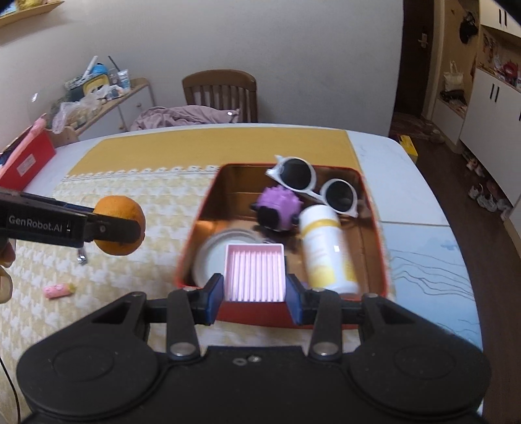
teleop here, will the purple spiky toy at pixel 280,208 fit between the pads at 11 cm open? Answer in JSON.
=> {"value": true}
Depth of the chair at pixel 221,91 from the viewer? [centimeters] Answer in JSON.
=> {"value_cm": 105.4}
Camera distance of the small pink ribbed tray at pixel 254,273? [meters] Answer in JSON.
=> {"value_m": 0.156}
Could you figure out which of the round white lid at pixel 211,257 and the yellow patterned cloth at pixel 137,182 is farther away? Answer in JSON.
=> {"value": "yellow patterned cloth"}
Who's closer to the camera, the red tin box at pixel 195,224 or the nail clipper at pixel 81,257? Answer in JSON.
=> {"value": "red tin box"}
